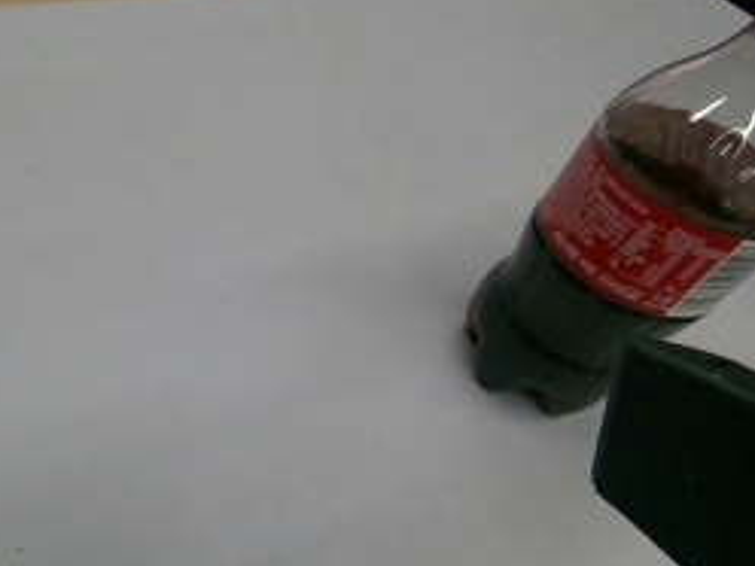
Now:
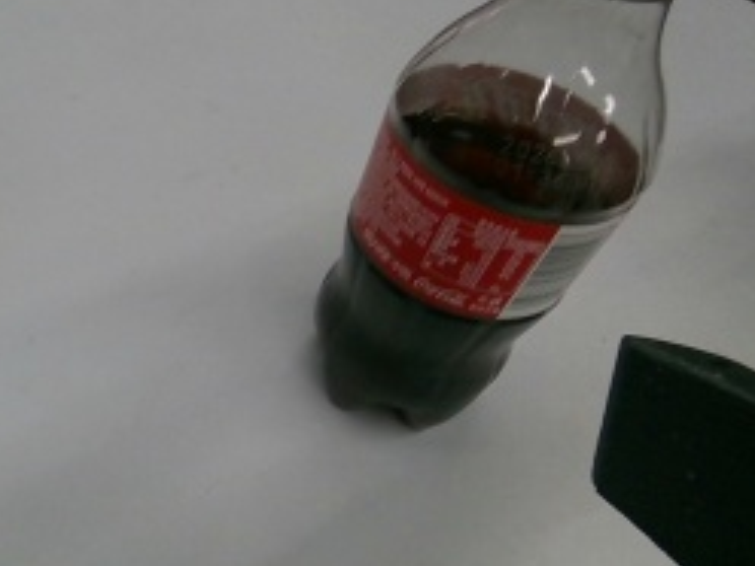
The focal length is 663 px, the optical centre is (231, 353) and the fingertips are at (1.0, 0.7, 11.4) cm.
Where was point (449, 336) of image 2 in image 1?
[615, 328]
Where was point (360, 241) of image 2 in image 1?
[547, 241]
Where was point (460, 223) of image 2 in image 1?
[656, 229]
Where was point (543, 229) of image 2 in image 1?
[728, 241]
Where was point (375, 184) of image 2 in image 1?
[574, 193]
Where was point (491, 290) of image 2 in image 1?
[667, 289]
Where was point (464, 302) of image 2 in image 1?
[639, 298]
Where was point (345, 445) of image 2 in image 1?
[481, 426]
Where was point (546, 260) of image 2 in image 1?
[723, 267]
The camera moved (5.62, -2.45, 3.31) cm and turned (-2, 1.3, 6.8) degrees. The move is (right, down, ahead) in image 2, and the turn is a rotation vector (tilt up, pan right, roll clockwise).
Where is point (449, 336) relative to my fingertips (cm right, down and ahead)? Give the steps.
In image 1: (615, 328)
Lens distortion: small
Corrected for the turn = (615, 328) rotated by (2, -1.3, -6.8) degrees = (589, 261)
Shift in x = 589 - 449 = 140 px
Pixels from centre = 589 - 231 = 358 px
Depth = (focal length × move right - pixels from centre × move ahead) / shift = (663 × 5.62 - 358 × 3.31) / 140 = (3726.06 - 1184.98) / 140 = 2541.08 / 140 = 18.2 cm
Right of the camera = (x - centre x) × depth / focal length = (449 - 231) × 18.2 / 663 = 6.0 cm
Down from the camera = (y - centre y) × depth / focal length = (336 - 353) × 18.2 / 663 = -0.5 cm
Offset = (right, down, depth) - fingertips = (6.0, -0.5, 18.2) - (1.0, 0.7, 11.4) = (5.0, -1.2, 6.8) cm
Between the fingers? no
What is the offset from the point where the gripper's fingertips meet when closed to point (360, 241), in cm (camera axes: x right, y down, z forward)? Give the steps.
In image 1: (547, 241)
Lens distortion: small
Corrected for the turn = (547, 241) rotated by (2, -1.3, -6.8) degrees = (514, 183)
Shift in x = 514 - 360 = 154 px
Pixels from centre = 514 - 231 = 283 px
Depth = (focal length × move right - pixels from centre × move ahead) / shift = (663 × 5.62 - 283 × 3.31) / 154 = (3726.06 - 936.73) / 154 = 2789.33 / 154 = 18.1 cm
Right of the camera = (x - centre x) × depth / focal length = (360 - 231) × 18.1 / 663 = 3.5 cm
Down from the camera = (y - centre y) × depth / focal length = (241 - 353) × 18.1 / 663 = -3.1 cm
Offset = (right, down, depth) - fingertips = (3.5, -3.1, 18.1) - (1.0, 0.7, 11.4) = (2.5, -3.8, 6.7) cm
Between the fingers? no
